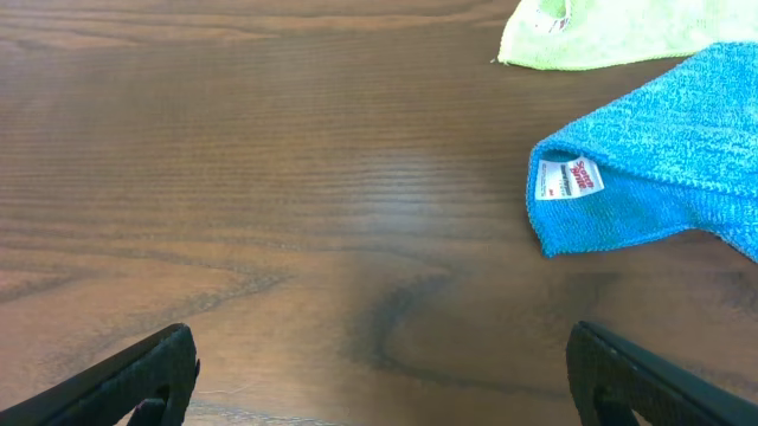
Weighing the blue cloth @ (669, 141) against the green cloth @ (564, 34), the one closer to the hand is the blue cloth.
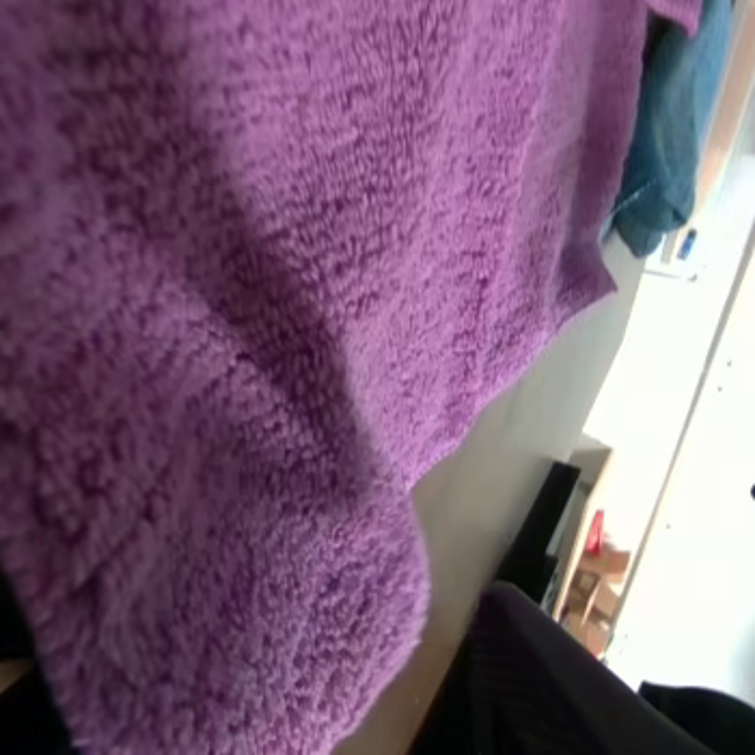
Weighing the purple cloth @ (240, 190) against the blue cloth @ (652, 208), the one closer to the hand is the purple cloth.
